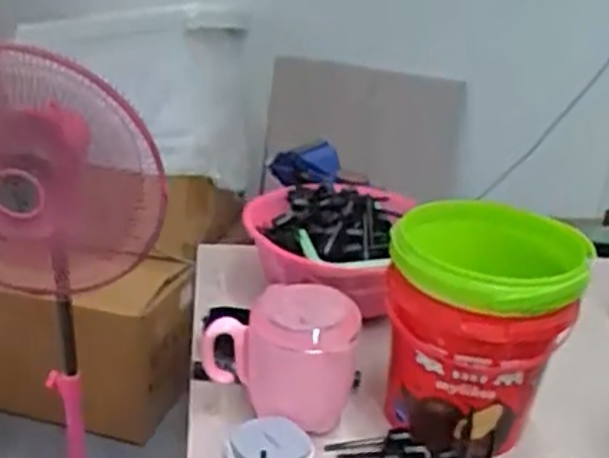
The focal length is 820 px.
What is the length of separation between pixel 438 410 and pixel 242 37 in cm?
126.2

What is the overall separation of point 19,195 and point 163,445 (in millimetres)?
716

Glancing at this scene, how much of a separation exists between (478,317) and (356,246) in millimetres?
214

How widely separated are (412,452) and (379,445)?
0.024 m

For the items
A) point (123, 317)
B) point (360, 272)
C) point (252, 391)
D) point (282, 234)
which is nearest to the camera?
point (252, 391)

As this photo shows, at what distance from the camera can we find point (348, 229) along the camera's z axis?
732 millimetres

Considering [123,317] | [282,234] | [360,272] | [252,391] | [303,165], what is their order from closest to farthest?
[252,391]
[360,272]
[282,234]
[303,165]
[123,317]

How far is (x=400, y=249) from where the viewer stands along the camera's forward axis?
1.825 ft

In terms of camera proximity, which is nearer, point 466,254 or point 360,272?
point 466,254

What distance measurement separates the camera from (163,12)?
5.135 feet

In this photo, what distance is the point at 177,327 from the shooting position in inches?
64.18

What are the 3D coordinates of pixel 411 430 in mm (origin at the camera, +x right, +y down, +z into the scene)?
(77, 144, 578)

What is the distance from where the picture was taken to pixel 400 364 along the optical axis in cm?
58.2

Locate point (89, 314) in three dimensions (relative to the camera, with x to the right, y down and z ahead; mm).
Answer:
(-412, 163, 1557)

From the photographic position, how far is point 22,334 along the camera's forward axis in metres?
1.572

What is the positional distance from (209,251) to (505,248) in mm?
357

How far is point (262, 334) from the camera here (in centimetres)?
57.6

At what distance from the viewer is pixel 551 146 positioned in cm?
158.5

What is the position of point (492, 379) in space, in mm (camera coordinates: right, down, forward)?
(127, 102, 546)

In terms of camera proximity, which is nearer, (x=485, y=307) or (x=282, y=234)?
(x=485, y=307)

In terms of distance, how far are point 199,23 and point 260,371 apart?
115.1 centimetres

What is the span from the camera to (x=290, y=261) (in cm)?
70.6

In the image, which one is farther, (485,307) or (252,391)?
(252,391)
